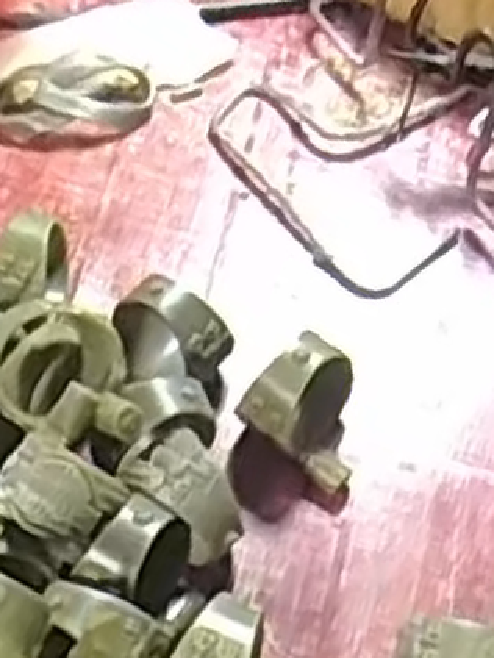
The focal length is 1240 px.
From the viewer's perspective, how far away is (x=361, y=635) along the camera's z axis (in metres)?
0.266

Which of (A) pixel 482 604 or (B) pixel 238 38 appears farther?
(B) pixel 238 38

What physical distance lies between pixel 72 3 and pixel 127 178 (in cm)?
6.9

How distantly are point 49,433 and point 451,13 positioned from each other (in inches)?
6.76

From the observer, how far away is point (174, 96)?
0.350 metres

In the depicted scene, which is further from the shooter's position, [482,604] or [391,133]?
[391,133]

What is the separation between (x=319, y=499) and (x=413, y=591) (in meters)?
0.029

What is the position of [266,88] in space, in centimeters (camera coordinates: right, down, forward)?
(0.6, -6.9, 35.2)

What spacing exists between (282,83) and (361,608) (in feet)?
0.517

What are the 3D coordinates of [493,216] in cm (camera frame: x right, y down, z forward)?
(6.6, -3.0, 32.9)

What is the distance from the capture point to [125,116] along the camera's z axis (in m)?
0.340

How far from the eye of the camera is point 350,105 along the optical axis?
13.67 inches

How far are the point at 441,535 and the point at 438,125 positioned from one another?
12.4 cm

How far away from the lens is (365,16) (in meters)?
0.370

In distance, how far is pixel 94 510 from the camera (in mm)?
248

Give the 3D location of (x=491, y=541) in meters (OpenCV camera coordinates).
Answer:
(0.055, 0.047, 0.277)

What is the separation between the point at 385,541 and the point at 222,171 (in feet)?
0.374

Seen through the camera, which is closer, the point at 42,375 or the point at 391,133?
the point at 42,375

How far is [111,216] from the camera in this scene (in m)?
0.328

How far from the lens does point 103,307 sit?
0.310 m

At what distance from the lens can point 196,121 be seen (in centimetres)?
34.6
